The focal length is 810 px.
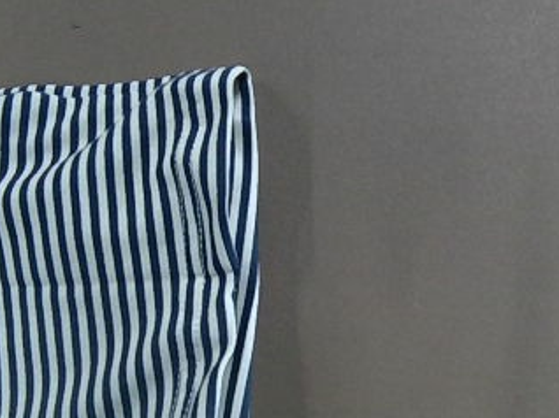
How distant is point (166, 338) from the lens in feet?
0.916

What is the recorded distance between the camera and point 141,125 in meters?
0.292

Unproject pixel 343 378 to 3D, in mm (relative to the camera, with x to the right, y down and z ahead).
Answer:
(22, 59, 281)

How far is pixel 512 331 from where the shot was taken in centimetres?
27.8

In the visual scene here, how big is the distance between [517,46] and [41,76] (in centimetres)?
17.5

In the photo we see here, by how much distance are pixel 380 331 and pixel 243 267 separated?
53mm

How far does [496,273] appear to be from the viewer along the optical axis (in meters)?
0.282

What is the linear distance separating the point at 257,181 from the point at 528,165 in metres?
0.096

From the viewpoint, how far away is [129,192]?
0.289 meters

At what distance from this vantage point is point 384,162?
293 mm

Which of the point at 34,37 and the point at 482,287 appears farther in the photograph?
the point at 34,37

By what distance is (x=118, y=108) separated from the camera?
0.303 meters

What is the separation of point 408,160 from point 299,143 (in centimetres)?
4.0

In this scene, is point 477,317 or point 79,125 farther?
point 79,125

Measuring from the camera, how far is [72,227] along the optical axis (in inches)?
11.30

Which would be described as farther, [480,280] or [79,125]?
[79,125]

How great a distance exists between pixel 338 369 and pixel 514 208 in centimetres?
8.4

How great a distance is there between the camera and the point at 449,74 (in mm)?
296

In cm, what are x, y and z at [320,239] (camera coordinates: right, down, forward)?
(1.5, 1.1, 29.1)

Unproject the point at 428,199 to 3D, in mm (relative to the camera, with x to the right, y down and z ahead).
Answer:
(53, -3, 289)

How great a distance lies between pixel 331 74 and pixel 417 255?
73mm
